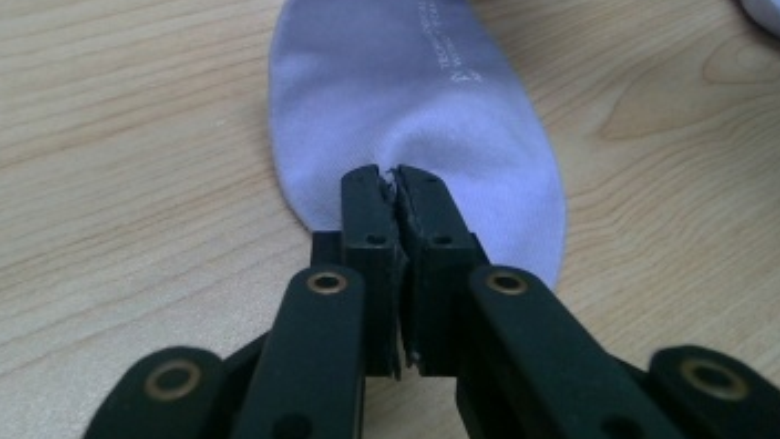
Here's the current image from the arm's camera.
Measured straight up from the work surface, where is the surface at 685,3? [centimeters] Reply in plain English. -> Measured up from the work surface, the surface at 685,3 is at 0.0 centimeters.
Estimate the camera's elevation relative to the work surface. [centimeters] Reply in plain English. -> The lens's height over the work surface is 11.0 centimeters.
